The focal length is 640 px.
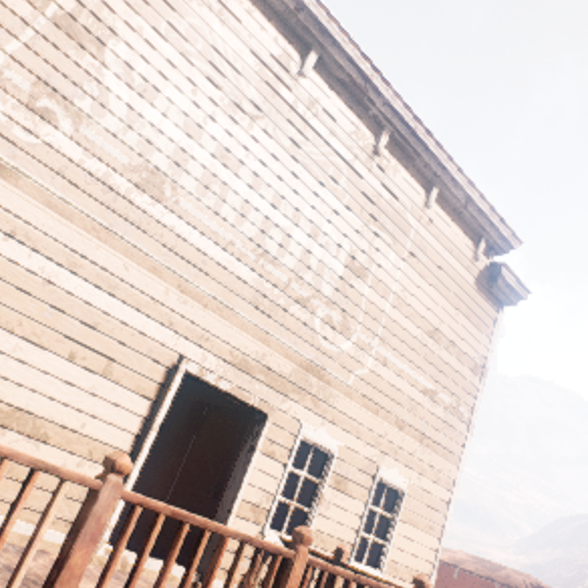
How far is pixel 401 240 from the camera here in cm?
1135

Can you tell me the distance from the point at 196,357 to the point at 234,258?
1.42 meters

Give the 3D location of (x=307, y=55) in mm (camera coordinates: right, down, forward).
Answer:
(210, -3734, 9666)

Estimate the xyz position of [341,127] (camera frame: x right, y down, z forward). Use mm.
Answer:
(781, -2753, 10256)

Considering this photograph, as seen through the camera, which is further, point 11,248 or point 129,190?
point 129,190

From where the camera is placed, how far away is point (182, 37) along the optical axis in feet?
26.9

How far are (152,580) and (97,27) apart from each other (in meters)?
6.52

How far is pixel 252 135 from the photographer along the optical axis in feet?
29.6

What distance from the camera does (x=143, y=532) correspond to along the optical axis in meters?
10.1

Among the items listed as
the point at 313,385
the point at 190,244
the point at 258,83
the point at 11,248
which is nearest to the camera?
the point at 11,248

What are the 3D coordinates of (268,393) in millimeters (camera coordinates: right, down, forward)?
(-336, 1351, 9330)

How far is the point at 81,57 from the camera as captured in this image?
288 inches

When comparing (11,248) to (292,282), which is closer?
(11,248)

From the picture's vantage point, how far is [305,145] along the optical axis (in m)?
9.71

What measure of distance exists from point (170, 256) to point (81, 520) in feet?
14.4

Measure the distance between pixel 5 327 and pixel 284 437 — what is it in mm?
4274

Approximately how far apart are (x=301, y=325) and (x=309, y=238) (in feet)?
4.32

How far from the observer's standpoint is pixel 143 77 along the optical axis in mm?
7838

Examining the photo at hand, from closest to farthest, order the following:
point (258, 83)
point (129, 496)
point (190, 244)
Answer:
1. point (129, 496)
2. point (190, 244)
3. point (258, 83)

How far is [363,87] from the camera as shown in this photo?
1029 centimetres

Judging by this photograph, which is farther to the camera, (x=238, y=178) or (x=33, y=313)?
(x=238, y=178)

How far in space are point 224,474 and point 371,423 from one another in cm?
264

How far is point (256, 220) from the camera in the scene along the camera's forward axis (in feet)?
29.9
